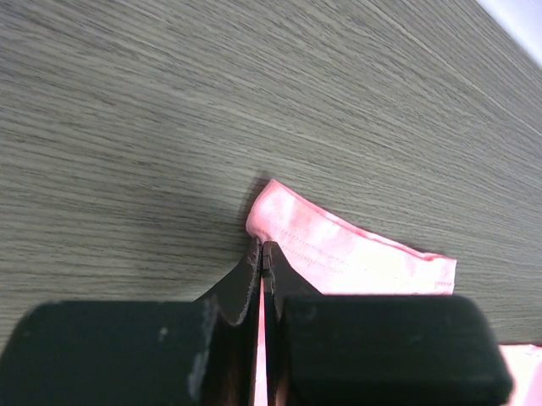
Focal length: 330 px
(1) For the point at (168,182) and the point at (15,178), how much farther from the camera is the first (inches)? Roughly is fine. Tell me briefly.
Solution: Approximately 1 in.
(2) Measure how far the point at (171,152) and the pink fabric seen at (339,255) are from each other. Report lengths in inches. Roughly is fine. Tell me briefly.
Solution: ~4 in
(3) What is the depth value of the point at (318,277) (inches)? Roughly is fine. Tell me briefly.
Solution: Somewhere near 7 in.
